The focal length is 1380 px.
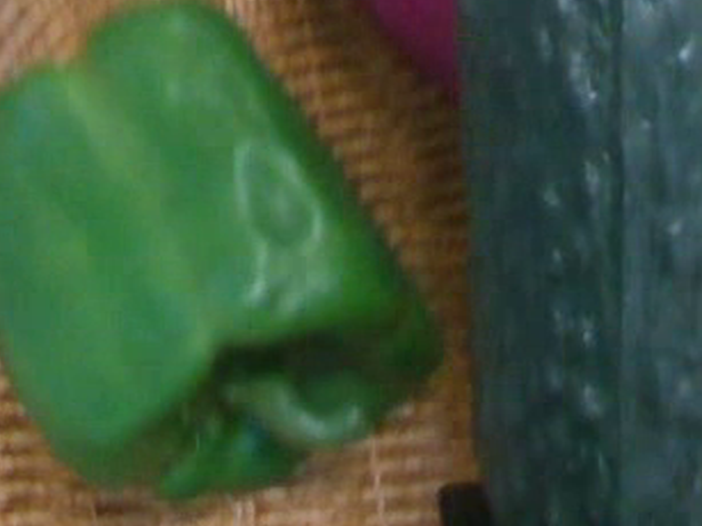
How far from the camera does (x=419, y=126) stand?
0.270 m

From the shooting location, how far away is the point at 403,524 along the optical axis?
0.846ft

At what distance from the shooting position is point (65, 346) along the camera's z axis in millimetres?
227

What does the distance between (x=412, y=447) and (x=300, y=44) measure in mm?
83

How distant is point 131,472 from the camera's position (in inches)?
9.29

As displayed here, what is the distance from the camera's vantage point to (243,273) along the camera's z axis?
219mm

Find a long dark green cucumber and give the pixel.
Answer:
(611, 218)

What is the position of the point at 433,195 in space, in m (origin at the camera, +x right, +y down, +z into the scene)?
(0.016, -0.013, 0.267)

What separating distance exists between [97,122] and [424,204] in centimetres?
6.8

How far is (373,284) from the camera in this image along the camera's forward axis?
8.89 inches

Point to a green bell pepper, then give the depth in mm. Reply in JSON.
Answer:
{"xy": [186, 319], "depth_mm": 220}

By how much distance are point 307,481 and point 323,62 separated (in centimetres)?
8.3

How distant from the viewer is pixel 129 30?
234mm

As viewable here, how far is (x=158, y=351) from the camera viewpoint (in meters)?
0.221

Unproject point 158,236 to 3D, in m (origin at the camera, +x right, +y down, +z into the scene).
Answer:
(-0.031, -0.004, 0.224)
